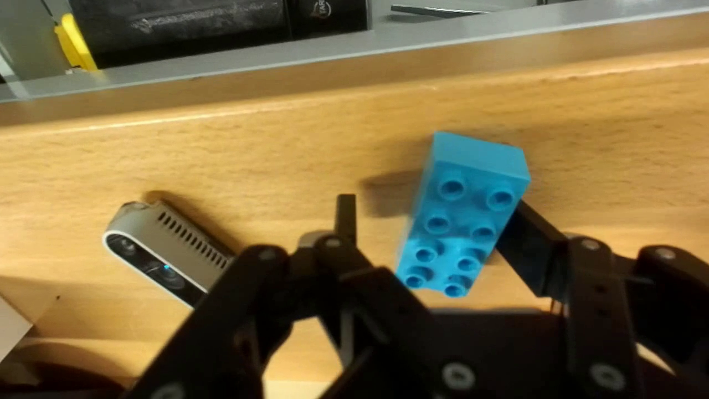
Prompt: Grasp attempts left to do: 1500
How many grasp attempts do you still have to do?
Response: I still have 1500 grasp attempts to do.

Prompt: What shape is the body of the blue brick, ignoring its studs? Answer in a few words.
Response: A rectangular block.

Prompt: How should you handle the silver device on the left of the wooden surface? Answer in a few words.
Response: Gently, without touching its front.

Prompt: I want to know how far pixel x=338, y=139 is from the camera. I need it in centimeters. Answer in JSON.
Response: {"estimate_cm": 16.2}

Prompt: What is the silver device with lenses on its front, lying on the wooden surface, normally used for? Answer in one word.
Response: Imaging

